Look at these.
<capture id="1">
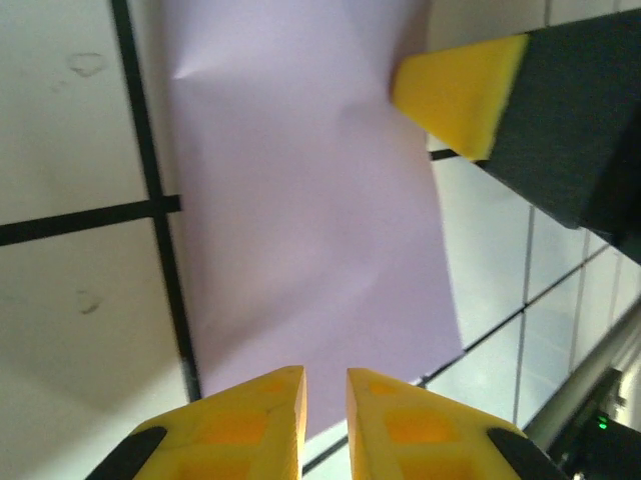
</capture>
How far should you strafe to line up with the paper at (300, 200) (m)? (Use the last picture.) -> Left 0.007 meters
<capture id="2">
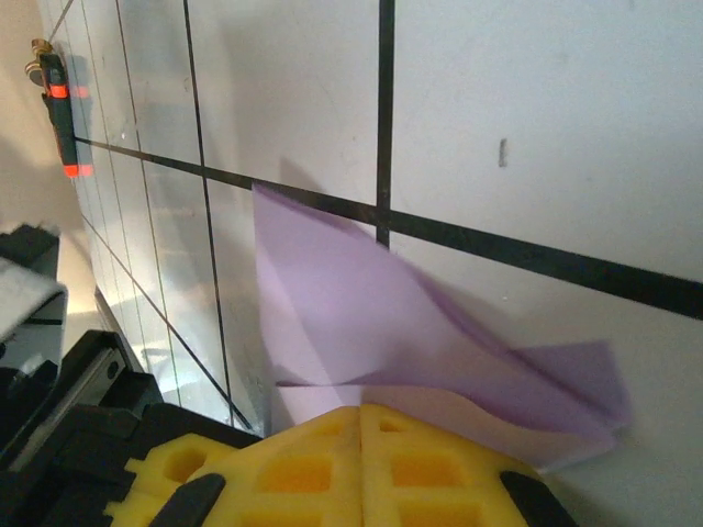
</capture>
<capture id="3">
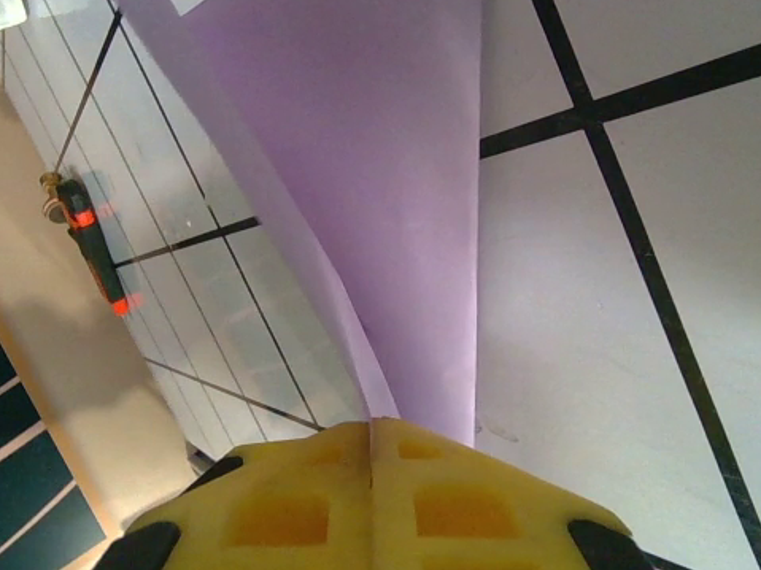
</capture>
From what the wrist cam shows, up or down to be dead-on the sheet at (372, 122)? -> Up
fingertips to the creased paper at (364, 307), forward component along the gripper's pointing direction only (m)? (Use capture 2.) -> 0.011 meters
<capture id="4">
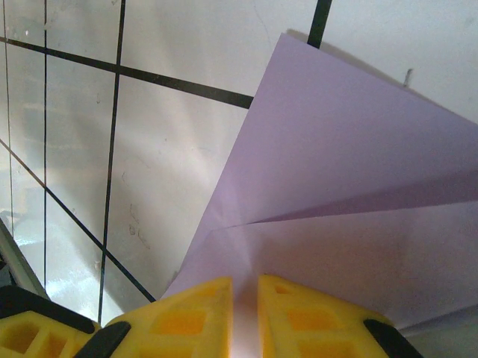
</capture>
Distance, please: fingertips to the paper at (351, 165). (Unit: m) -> 0.051 meters
